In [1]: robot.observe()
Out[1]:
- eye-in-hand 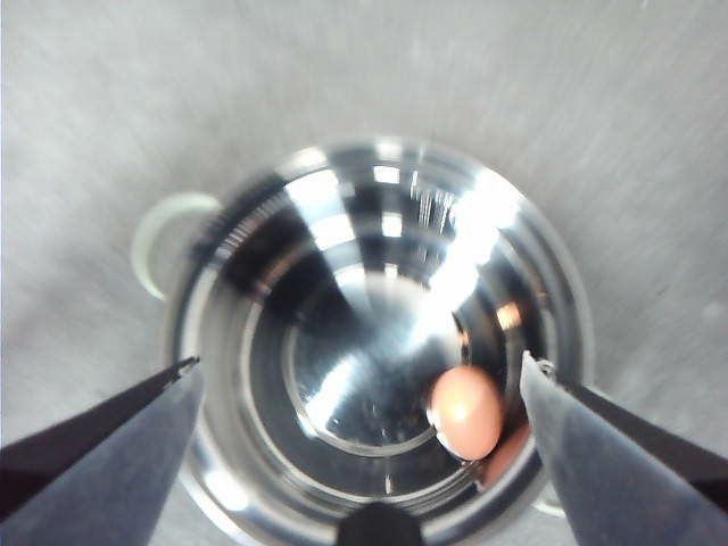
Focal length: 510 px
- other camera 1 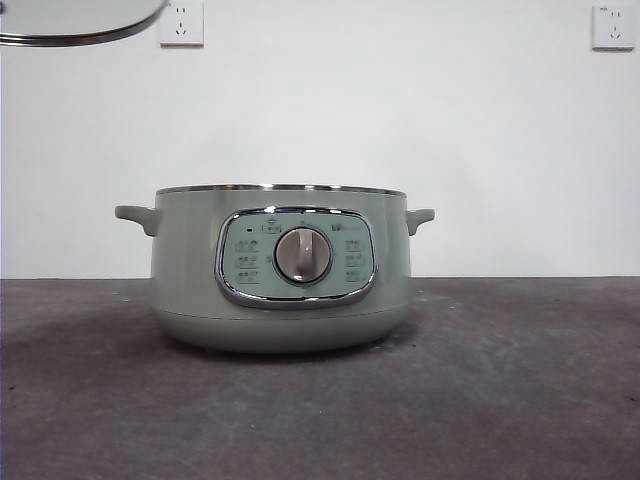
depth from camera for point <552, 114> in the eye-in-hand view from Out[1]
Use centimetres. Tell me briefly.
Close to 43.9 cm.
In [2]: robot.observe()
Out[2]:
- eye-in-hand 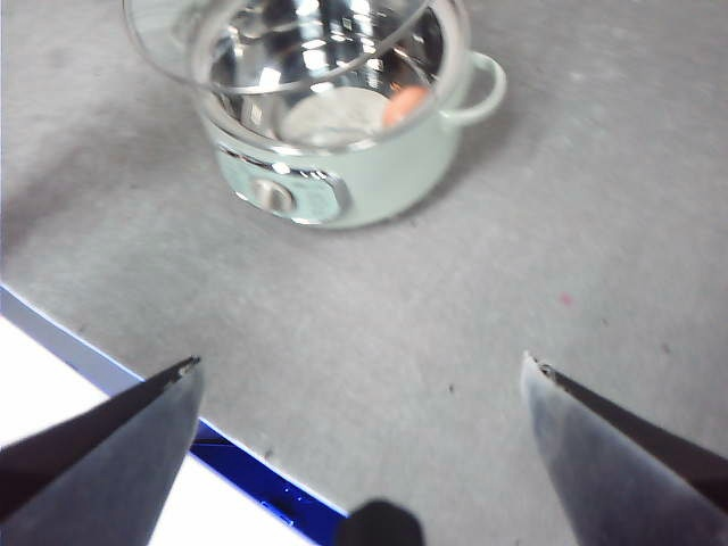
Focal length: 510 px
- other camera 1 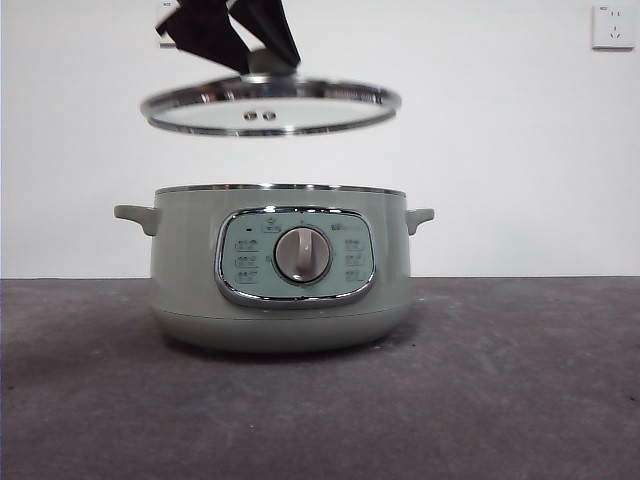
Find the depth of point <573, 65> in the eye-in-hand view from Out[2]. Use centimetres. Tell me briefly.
I'd say 56.3 cm.
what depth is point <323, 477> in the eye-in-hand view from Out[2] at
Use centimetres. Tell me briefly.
Roughly 41.3 cm.
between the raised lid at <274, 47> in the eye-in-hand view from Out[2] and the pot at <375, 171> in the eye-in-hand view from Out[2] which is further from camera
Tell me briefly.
The raised lid is further away.
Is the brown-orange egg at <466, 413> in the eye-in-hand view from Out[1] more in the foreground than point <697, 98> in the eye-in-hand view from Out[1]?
Yes
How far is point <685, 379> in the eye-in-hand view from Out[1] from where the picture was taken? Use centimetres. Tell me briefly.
Approximately 38.2 cm.
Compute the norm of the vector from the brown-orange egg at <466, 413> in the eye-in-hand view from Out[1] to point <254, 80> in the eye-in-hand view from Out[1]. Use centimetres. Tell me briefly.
It's about 34.5 cm.
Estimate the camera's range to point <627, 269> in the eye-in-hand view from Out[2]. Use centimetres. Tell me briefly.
I'd say 46.3 cm.
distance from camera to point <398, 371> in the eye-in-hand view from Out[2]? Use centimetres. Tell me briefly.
Close to 44.3 cm.
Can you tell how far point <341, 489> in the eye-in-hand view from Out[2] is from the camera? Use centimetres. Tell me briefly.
Its depth is about 40.8 cm.
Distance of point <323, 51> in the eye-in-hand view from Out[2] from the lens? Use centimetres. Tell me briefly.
50.9 cm, roughly.
